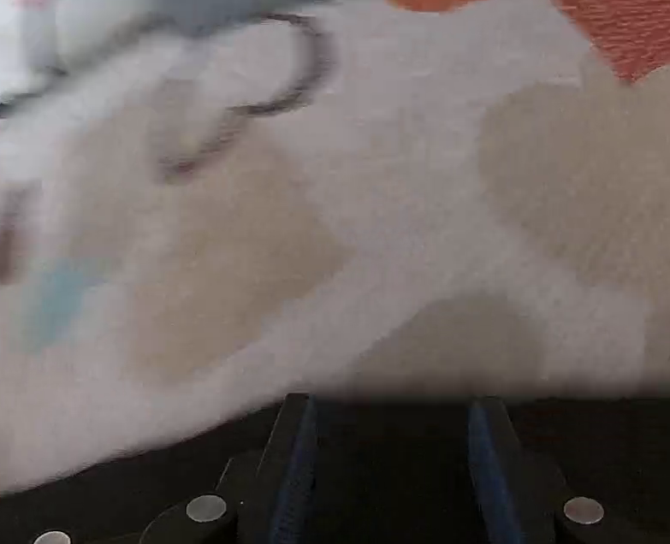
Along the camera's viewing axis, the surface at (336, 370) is 0.174 meters out.
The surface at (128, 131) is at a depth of 0.291 meters.
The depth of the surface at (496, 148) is 0.186 meters.
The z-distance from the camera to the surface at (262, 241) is 0.212 meters.
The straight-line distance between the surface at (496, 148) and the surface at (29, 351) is 0.259 meters.
